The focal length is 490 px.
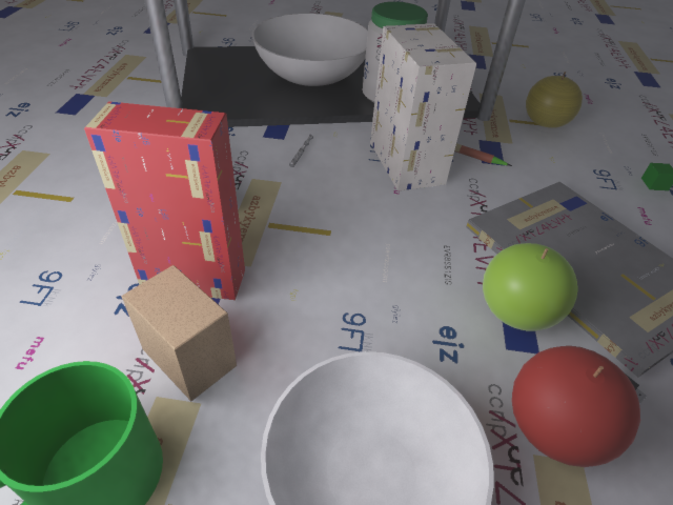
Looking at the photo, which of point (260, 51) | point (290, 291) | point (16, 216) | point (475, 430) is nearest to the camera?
point (475, 430)

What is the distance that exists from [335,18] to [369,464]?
687 mm

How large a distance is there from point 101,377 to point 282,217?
270 millimetres

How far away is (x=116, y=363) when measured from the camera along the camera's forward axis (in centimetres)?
40.6

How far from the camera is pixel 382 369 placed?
1.243 ft

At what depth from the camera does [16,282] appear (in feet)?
1.52

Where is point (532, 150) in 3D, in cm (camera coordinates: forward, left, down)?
(66.9, -26.7, -13.8)

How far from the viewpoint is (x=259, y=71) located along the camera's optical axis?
775 millimetres

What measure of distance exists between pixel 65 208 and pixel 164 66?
0.673 ft

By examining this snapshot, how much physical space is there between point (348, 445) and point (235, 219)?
0.21 metres

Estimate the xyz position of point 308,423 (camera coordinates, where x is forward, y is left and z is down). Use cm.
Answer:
(36.1, 2.1, 12.6)

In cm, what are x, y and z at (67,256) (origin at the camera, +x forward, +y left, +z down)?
(48.9, 26.8, 0.4)

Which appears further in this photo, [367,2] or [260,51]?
[367,2]

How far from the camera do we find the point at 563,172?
0.64m

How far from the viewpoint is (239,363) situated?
412mm

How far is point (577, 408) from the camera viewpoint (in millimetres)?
320

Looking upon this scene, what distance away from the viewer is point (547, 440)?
1.089 ft

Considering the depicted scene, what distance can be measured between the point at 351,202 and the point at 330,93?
24.4cm

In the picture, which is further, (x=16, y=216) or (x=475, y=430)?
(x=16, y=216)

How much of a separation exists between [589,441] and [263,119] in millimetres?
538

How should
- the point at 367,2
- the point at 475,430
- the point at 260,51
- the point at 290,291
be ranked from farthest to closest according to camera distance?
the point at 367,2, the point at 260,51, the point at 290,291, the point at 475,430

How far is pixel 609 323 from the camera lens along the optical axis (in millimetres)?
447

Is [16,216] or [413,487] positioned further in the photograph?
[16,216]
